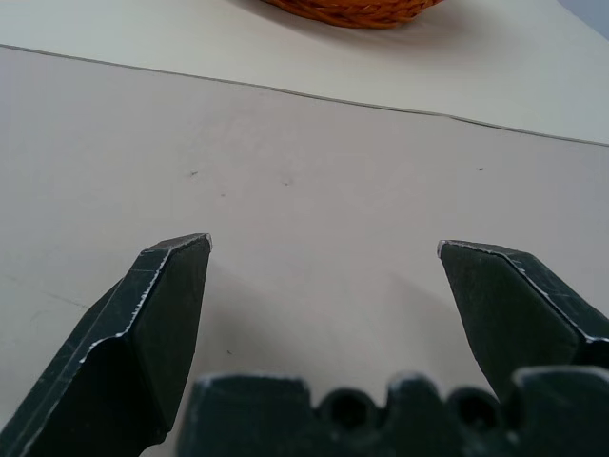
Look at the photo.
Question: Which one's further back, pixel column 442, row 119 or pixel column 173, row 268? Use a full sentence.
Answer: Of pixel column 442, row 119 and pixel column 173, row 268, the camera is farther from pixel column 442, row 119.

Question: What is the distance between pixel column 392, row 135 and pixel column 154, row 188, measured point to point? Use a full sentence.
Answer: Pixel column 392, row 135 and pixel column 154, row 188 sit about 12.2 cm from each other.

Question: Give the depth of pixel column 154, row 188 relative to the camera. Use a full sentence.
Answer: Pixel column 154, row 188 lies at roughly 13.8 cm from the camera.

Question: how far is pixel column 202, row 140 from pixel column 365, row 265 in real life
Use a full sentence.
Answer: Pixel column 202, row 140 lies at a distance from pixel column 365, row 265 of about 8.7 cm.

